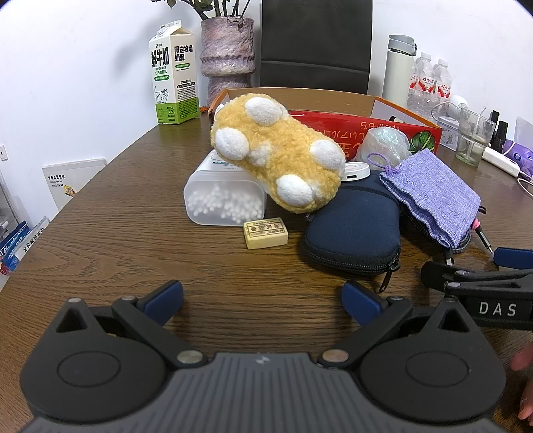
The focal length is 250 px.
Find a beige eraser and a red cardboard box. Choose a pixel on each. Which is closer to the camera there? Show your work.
Beige eraser: at (266, 232), depth ≈ 18.4 cm
Red cardboard box: at (430, 132), depth ≈ 27.6 cm
Compare the depths: 18.4 < 27.6
Closer to the camera: beige eraser
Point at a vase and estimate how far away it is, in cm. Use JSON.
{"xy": [227, 57], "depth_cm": 45.3}
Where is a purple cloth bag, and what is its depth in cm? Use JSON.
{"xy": [433, 197], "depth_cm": 18.3}
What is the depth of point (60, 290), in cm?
14.4
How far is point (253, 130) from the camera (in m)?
0.148
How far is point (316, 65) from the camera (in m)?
0.469
